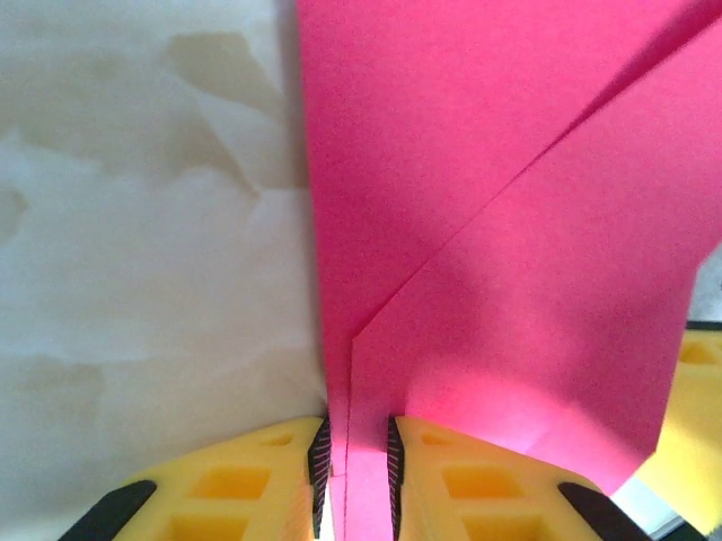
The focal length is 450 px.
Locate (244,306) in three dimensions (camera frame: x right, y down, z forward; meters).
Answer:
(-0.017, 0.005, 0.069)

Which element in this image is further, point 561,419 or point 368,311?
point 561,419

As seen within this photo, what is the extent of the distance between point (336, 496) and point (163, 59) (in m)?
0.092

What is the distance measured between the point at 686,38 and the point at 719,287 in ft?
0.386

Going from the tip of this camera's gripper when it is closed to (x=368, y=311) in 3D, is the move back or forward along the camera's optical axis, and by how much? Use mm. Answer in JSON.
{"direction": "back", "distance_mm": 18}

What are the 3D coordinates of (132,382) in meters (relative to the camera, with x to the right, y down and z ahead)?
(-0.033, 0.016, 0.067)

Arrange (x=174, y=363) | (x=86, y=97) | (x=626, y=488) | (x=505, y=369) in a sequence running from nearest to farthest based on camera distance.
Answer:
(x=86, y=97) < (x=174, y=363) < (x=505, y=369) < (x=626, y=488)

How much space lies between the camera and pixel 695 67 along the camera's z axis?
7.1 cm

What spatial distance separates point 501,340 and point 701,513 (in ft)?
0.264

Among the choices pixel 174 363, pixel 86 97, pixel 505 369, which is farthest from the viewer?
pixel 505 369

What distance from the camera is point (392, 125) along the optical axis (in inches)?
2.39

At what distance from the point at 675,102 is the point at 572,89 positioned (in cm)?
2.1

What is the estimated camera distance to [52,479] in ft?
0.225

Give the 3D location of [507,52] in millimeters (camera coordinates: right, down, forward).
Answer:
(21, -31, 61)

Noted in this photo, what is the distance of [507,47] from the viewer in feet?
0.198

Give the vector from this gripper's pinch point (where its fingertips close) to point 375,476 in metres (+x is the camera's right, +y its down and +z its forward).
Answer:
(0.004, 0.011, 0.005)

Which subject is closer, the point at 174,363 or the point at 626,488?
the point at 174,363

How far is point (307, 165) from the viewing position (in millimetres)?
63

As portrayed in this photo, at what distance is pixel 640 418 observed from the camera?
107 mm

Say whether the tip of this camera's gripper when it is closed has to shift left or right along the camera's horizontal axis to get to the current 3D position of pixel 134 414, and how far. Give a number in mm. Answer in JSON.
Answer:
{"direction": "left", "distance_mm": 35}

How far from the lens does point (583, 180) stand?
7.6 centimetres

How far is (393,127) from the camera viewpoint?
61 millimetres

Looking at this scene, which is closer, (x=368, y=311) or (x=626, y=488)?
(x=368, y=311)

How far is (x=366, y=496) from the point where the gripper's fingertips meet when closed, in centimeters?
1.9

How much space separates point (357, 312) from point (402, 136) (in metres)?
0.030

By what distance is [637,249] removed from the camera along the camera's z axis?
3.39 inches

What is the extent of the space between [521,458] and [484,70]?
59mm
